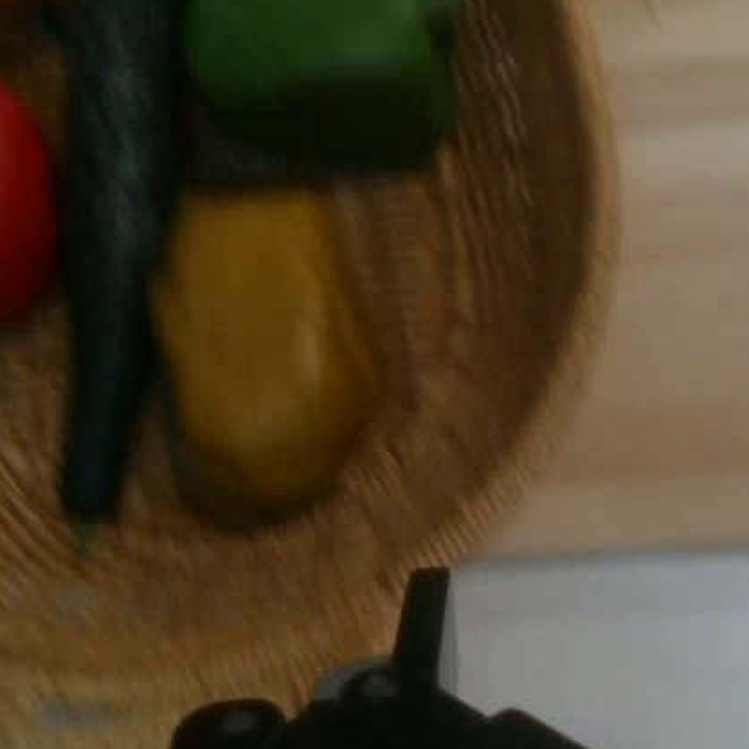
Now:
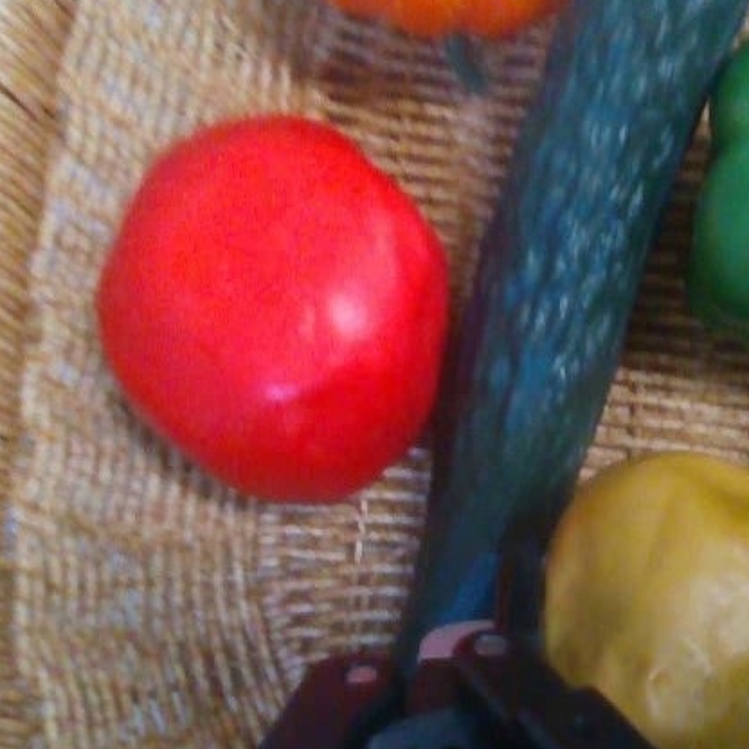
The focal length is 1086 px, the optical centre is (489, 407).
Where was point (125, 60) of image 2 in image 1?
out of view
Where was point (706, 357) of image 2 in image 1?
[255, 171]
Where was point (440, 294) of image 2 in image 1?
[33, 141]
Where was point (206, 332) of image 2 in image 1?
out of view
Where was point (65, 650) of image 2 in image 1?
out of view
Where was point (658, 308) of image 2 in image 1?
[216, 148]
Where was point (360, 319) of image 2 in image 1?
out of view
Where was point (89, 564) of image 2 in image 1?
out of view
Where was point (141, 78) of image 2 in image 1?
out of view
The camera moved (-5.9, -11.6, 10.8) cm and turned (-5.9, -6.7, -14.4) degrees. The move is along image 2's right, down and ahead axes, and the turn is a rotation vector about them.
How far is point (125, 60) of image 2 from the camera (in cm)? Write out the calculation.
Same point in image 1: out of view, so can't triangulate
Depth by eye ≈ 26.5 cm
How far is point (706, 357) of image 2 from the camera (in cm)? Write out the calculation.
Same point in image 1: (255, 171)
Lens distortion: small
Without the rotation = (255, 171) rotated by (5.9, 6.7, 14.4) degrees = (460, 20)
Parallax in y = 20 − 357 = -337 px
Pixels from centre = 20 − 407 = -387 px
Depth = (focal length × move down − pixels from centre × move ahead) / parallax = (1086 × (-11.6) − (-387) × 10.8) / (-337) = (-12597.6 − (-4179.6)) / (-337) = -8418 / (-337) = 25.0 cm
